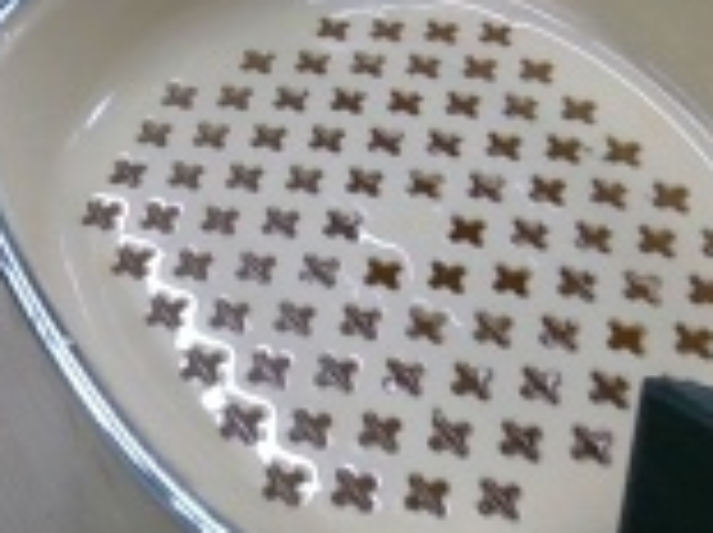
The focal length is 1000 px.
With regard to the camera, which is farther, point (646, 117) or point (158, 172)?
point (646, 117)

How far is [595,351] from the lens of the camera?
0.591ft

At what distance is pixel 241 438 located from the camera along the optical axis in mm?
162

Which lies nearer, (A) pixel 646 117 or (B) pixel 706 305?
(B) pixel 706 305

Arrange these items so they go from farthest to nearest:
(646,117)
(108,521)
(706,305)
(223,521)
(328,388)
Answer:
(108,521) → (646,117) → (706,305) → (328,388) → (223,521)

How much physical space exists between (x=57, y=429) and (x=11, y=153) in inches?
4.73

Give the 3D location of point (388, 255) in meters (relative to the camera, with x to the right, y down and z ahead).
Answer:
(0.005, -0.002, 0.187)

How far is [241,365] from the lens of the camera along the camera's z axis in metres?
0.170

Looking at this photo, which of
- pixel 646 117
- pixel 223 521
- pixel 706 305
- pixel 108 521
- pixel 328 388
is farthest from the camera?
pixel 108 521

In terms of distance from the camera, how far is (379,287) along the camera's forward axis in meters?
0.182

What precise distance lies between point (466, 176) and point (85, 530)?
5.31 inches

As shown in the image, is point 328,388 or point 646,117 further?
point 646,117

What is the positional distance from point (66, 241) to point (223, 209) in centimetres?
3.0

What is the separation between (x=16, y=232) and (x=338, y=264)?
0.060 m

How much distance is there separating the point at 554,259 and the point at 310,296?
1.75 inches

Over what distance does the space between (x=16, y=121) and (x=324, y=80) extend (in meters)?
0.066

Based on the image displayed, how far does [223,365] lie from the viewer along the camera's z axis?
0.169 m

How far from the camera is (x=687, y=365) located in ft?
0.596

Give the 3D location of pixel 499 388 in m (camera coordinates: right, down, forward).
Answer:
(0.023, 0.021, 0.173)

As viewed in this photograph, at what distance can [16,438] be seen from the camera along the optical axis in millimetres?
264

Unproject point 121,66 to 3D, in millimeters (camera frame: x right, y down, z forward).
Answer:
(-47, -40, 199)

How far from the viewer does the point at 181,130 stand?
0.199m

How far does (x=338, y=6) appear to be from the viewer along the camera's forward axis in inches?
8.76
